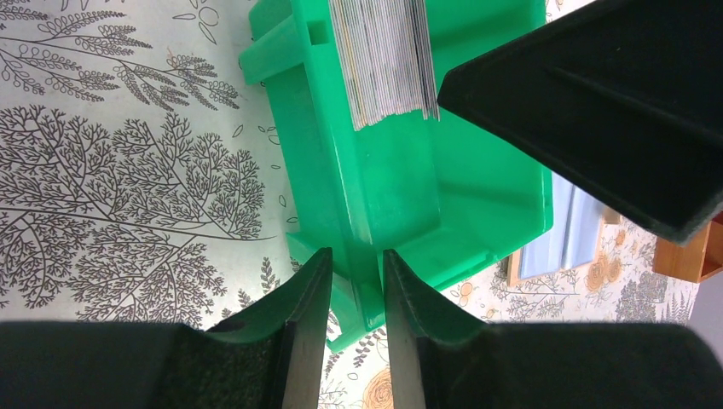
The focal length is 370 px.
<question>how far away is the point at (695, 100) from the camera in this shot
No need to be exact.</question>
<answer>Roughly 84 mm</answer>
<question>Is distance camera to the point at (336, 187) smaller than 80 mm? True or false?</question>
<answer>False</answer>
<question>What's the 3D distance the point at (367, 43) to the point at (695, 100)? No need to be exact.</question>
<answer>Roughly 95 mm</answer>
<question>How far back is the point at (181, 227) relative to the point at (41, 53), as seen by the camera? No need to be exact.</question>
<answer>Roughly 35 mm</answer>
